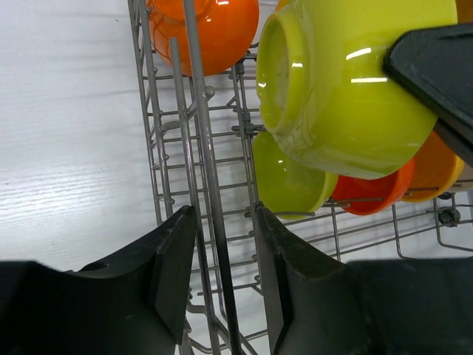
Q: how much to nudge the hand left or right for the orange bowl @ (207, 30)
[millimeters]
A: 21 left
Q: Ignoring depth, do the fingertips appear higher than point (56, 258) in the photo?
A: yes
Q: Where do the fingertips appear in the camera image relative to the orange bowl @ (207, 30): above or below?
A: below
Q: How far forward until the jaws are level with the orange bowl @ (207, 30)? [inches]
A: 7.1
